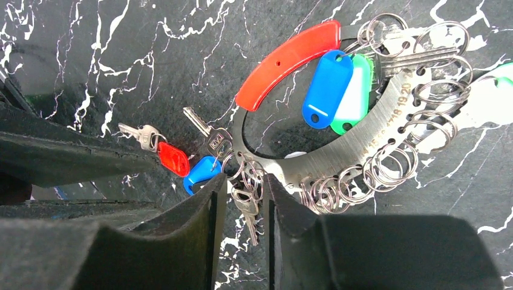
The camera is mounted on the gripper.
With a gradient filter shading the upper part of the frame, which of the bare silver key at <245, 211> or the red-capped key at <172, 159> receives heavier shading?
The red-capped key.
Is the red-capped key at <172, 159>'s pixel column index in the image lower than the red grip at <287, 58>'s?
Yes.
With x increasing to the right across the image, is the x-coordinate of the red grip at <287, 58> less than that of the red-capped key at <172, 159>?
No.
